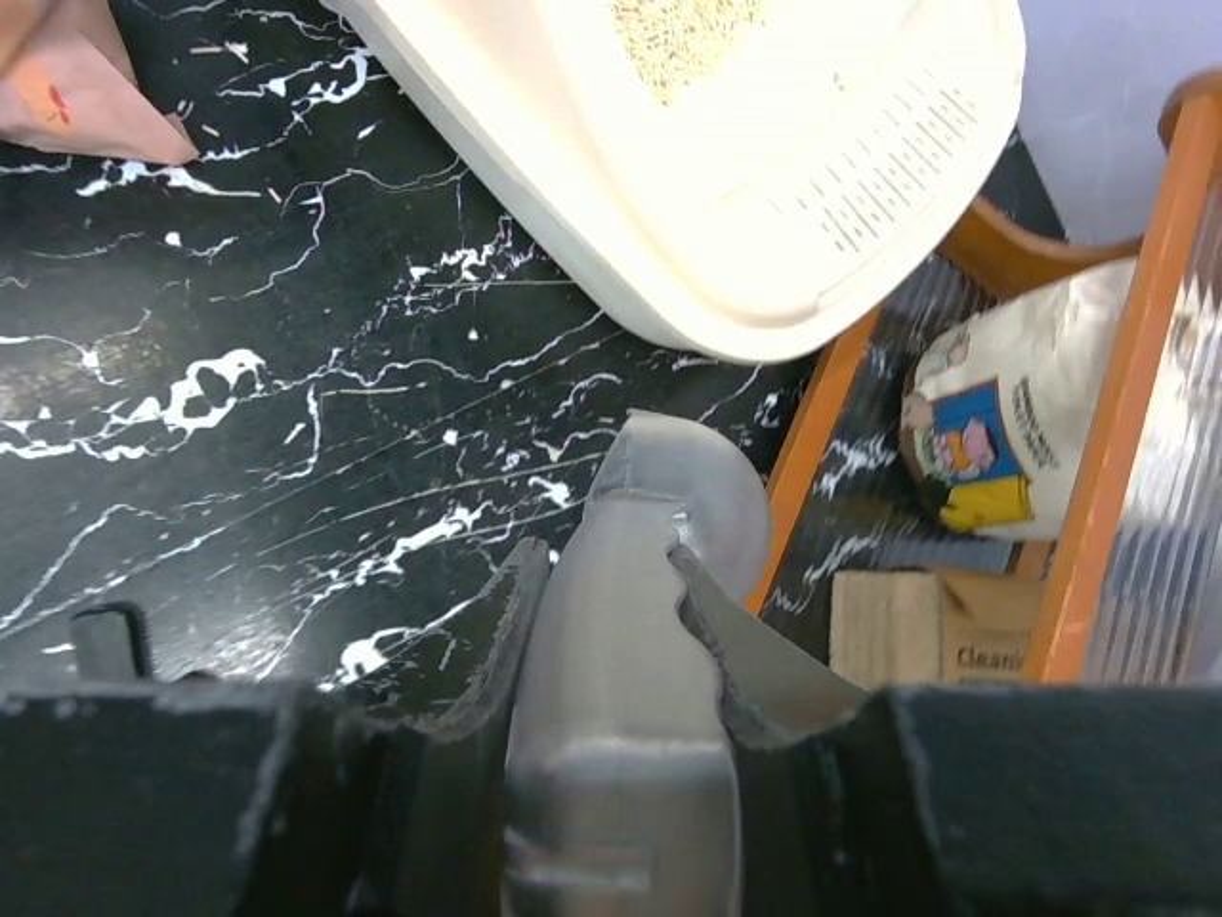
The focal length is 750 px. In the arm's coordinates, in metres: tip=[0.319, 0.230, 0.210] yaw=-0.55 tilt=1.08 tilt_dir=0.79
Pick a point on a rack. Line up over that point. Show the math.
Rack: pixel (1127, 383)
Spot straight below the gripper: (609, 564)
Offset right in the picture ≈ 0.225 m
Offset up in the picture ≈ 0.070 m
Picture right, in the arm's axes = (cos(yaw), sin(yaw)) = (cos(-0.55), sin(-0.55)) = (0.853, -0.523)
Picture up, in the arm's axes = (-sin(yaw), cos(yaw)) = (0.523, 0.853)
Move = offset right · picture right + offset up · picture up = 0.225 · (0.853, -0.523) + 0.070 · (0.523, 0.853) = (0.229, -0.058) m
New position = tip + move = (0.319, 0.230) + (0.229, -0.058) = (0.548, 0.172) m
Distance to move = √(0.229² + (-0.058)²) = 0.236 m
Lined up before moving (within 0.02 m)? 0.236 ≥ 0.02, so no
